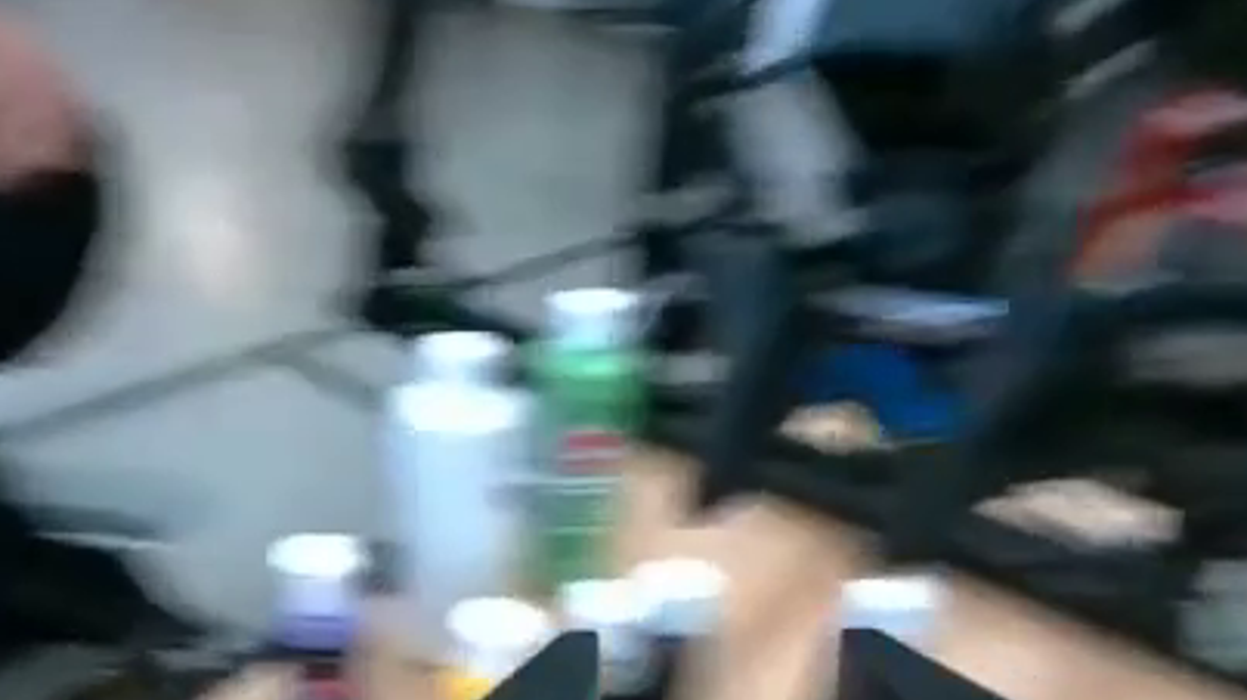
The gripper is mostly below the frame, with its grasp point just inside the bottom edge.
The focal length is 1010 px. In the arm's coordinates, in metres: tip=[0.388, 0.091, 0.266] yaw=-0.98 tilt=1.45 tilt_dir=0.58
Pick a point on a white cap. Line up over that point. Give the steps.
White cap: pixel (679, 583)
Where the gripper would land: below the image
Gap right in the image ≈ 0.035 m
Gap up in the image ≈ 0.263 m
Image right, in the arm's axes = (cos(yaw), sin(yaw)) = (cos(-0.98), sin(-0.98)) = (0.557, -0.830)
Image up, in the arm's axes = (-sin(yaw), cos(yaw)) = (0.830, 0.557)
Move = gap right * image right + gap up * image up = 0.035 * (0.557, -0.830) + 0.263 * (0.830, 0.557) = (0.238, 0.117) m
Target = tip + move = (0.388, 0.091) + (0.238, 0.117) = (0.626, 0.208) m
Length of the move = sqrt(0.238^2 + 0.117^2) = 0.265 m
Lined up before moving (within 0.02 m)? 0.265 >= 0.02, so no
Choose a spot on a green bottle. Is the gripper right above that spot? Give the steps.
Green bottle: pixel (589, 363)
Where the gripper would land: below the image
Gap right in the image ≈ -0.011 m
Gap up in the image ≈ 0.378 m
Image right, in the arm's axes = (cos(yaw), sin(yaw)) = (cos(-0.98), sin(-0.98)) = (0.557, -0.830)
Image up, in the arm's axes = (-sin(yaw), cos(yaw)) = (0.830, 0.557)
Move = gap right * image right + gap up * image up = -0.011 * (0.557, -0.830) + 0.378 * (0.830, 0.557) = (0.308, 0.220) m
Target = tip + move = (0.388, 0.091) + (0.308, 0.220) = (0.696, 0.311) m
Length of the move = sqrt(0.308^2 + 0.220^2) = 0.379 m
Lined up (within 0.02 m)? 0.379 >= 0.02, so no
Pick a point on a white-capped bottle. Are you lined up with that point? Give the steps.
White-capped bottle: pixel (459, 416)
Where the gripper would land: below the image
Gap right in the image ≈ -0.064 m
Gap up in the image ≈ 0.309 m
Image right, in the arm's axes = (cos(yaw), sin(yaw)) = (cos(-0.98), sin(-0.98)) = (0.557, -0.830)
Image up, in the arm's axes = (-sin(yaw), cos(yaw)) = (0.830, 0.557)
Move = gap right * image right + gap up * image up = -0.064 * (0.557, -0.830) + 0.309 * (0.830, 0.557) = (0.221, 0.225) m
Target = tip + move = (0.388, 0.091) + (0.221, 0.225) = (0.609, 0.316) m
Length of the move = sqrt(0.221^2 + 0.225^2) = 0.315 m
Lined up (within 0.02 m)? 0.315 >= 0.02, so no
